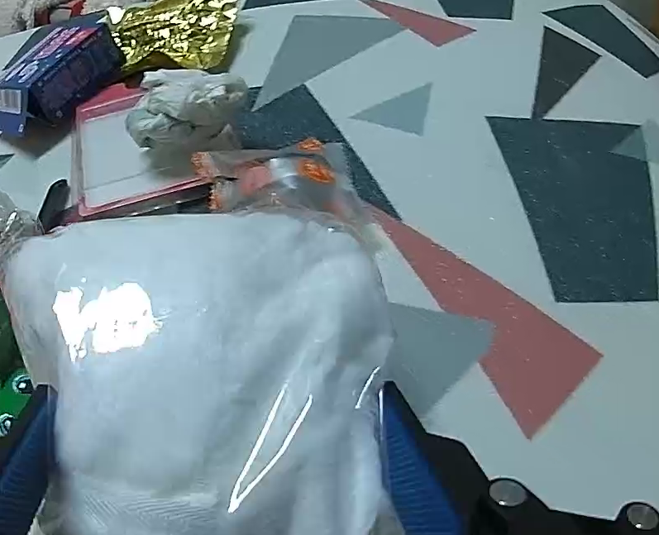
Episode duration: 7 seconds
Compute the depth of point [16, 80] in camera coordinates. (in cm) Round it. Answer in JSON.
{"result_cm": 31}
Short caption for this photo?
Gripper with a wrapped white bundle
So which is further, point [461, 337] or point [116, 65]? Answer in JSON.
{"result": "point [116, 65]"}
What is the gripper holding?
It is holding a soft white item in clear plastic packaging.
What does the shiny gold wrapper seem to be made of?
Crinkled metallic foil or plastic
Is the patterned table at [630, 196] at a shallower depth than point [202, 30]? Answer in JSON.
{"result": true}
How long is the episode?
The episode lasts 7 seconds.
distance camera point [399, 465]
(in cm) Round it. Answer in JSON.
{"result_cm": 10}
